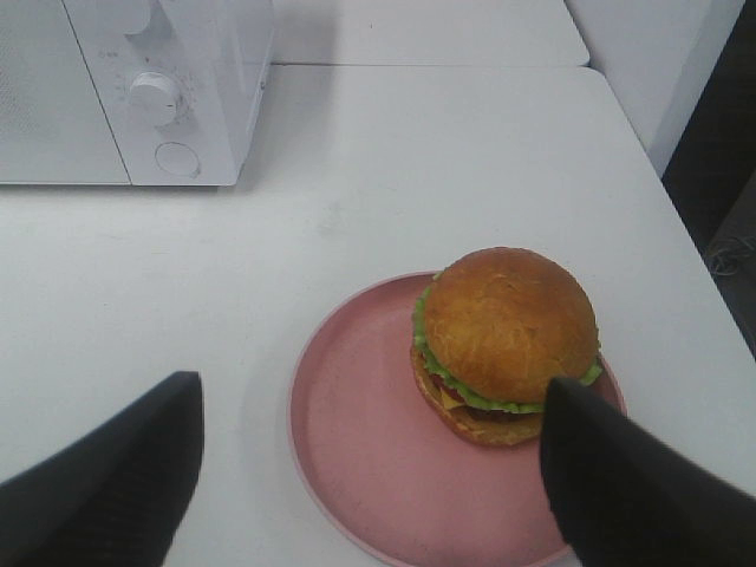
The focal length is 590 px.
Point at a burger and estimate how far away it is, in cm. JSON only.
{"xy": [502, 321], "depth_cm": 32.1}
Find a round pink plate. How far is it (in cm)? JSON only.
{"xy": [421, 496], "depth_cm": 34.5}
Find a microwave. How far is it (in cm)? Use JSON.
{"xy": [124, 91], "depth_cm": 45.5}
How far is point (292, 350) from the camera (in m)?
0.421
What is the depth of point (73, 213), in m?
0.521
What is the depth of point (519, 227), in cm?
50.5
